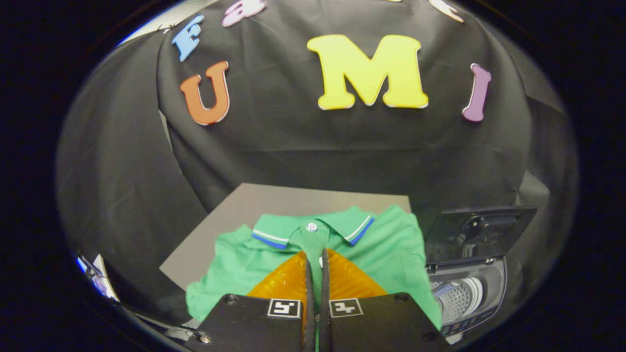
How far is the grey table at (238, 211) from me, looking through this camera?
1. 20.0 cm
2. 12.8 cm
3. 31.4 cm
3
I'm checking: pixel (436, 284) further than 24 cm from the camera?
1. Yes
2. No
1
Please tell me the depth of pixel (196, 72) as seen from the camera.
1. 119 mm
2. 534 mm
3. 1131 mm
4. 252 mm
2
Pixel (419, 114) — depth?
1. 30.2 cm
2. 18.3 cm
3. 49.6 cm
3
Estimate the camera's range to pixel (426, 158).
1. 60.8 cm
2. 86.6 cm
1
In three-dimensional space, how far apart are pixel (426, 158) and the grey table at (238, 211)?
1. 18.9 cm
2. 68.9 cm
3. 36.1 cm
2
